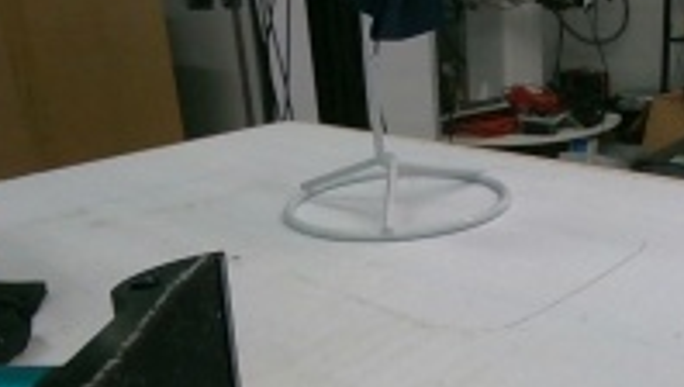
(1) Let me know the depth of pixel column 509, row 108. Answer in m. Leave out the unit.
Solution: 3.065
(2) What's the camera depth reading for pixel column 654, row 319 in m? Leave out the unit.
Solution: 0.282
(3) Give me the range from the camera to pixel column 209, row 101. Answer in m. Leave out the unit.
Solution: 2.479
